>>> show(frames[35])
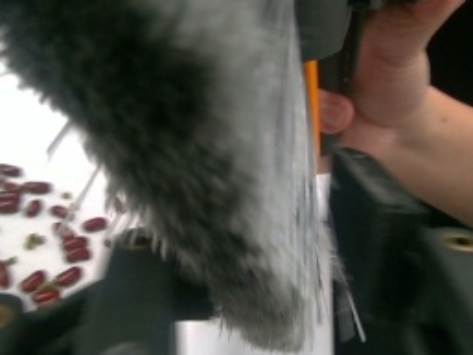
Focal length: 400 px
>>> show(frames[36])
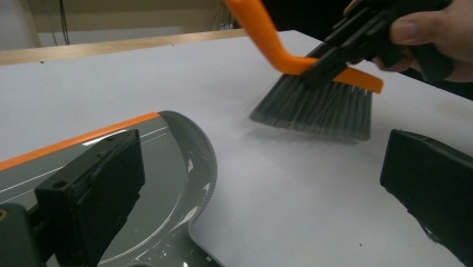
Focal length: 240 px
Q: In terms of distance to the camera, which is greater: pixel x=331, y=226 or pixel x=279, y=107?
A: pixel x=279, y=107
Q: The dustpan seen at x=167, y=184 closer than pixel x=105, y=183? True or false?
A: false
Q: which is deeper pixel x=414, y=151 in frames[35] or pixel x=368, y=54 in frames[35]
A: pixel x=414, y=151 in frames[35]
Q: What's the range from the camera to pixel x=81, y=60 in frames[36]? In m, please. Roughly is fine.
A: 0.34 meters
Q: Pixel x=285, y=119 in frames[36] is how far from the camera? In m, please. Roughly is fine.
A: 0.25 meters
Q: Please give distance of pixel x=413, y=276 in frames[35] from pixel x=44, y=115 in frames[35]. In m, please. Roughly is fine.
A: 0.34 meters
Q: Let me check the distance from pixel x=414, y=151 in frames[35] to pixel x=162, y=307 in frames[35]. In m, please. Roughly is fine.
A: 0.21 meters
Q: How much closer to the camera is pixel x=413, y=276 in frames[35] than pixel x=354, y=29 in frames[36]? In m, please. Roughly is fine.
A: 0.16 meters
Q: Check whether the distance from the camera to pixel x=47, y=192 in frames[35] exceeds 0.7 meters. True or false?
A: false
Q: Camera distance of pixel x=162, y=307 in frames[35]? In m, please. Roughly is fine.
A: 0.06 meters
